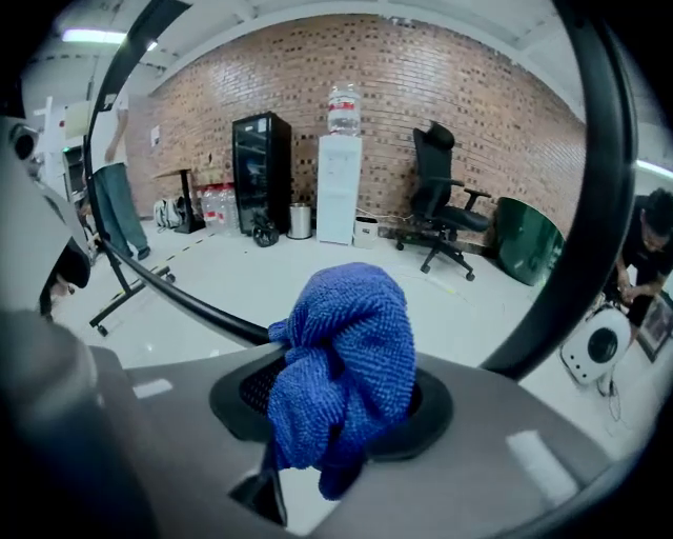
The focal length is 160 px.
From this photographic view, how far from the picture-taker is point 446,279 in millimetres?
910

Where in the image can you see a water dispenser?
(339, 184)

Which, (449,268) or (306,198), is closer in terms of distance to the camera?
(449,268)

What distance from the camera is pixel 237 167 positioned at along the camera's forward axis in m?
1.04

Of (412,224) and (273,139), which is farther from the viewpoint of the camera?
(412,224)

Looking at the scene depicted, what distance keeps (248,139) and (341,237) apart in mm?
1046

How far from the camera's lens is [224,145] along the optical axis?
1313 millimetres

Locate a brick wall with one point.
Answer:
(400, 83)

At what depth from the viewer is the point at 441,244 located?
105.7 cm

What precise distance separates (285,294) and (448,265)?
1.17 meters

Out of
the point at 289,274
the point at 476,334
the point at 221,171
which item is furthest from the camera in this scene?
the point at 221,171

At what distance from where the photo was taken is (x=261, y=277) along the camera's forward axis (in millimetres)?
818

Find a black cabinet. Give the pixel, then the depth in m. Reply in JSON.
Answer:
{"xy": [261, 170], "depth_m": 1.032}

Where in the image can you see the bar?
[174,298]

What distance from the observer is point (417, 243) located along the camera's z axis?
1212 millimetres

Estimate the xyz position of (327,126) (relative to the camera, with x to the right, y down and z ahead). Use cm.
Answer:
(-5.9, -119.5, 114.2)

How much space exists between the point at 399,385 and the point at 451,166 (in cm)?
171.8

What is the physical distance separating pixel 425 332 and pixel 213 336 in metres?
0.80

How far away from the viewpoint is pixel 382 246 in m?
1.29

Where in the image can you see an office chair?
(444, 198)

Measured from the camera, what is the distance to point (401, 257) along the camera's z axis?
3.743 ft

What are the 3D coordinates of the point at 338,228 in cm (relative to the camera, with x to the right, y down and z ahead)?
(2.9, -26.5, 119.9)
